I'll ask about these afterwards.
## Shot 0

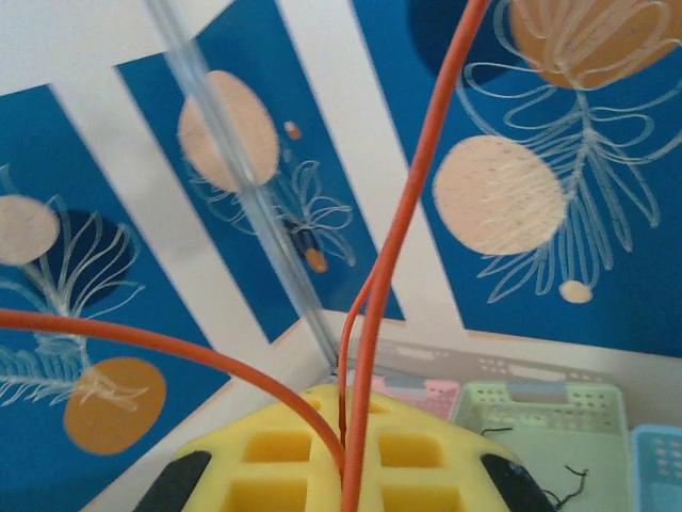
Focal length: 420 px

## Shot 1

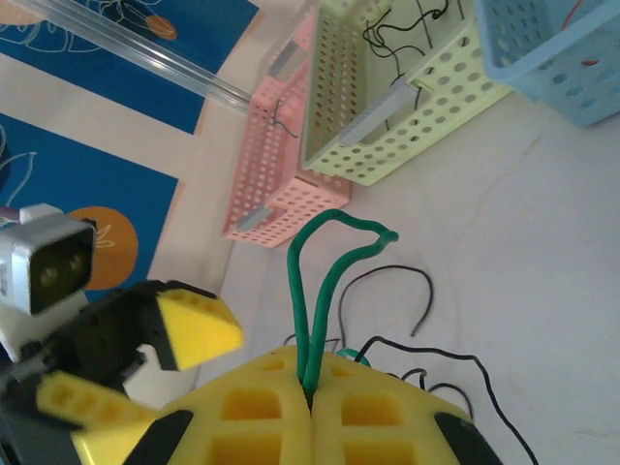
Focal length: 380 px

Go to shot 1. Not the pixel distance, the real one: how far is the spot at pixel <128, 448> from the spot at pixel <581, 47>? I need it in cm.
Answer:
26.8
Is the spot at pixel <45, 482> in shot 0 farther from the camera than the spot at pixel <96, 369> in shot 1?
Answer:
Yes.
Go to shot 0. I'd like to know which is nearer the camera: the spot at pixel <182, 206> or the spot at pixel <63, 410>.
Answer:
spot at pixel <63, 410>
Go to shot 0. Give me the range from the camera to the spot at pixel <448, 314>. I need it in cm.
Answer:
71.0
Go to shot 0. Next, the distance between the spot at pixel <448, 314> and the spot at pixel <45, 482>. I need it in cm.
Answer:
69.4
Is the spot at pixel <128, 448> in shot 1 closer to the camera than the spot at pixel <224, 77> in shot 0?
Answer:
Yes.
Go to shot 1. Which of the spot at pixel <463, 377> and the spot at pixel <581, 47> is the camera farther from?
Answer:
spot at pixel <463, 377>
